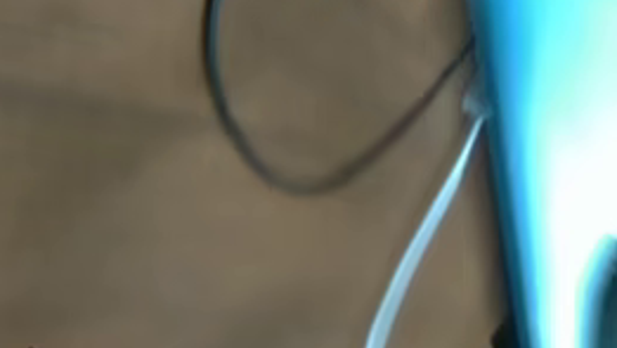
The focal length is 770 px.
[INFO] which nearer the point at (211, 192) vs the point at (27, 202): point at (27, 202)
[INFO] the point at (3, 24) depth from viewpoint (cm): 25.5
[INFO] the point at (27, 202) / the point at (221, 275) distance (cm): 14.7
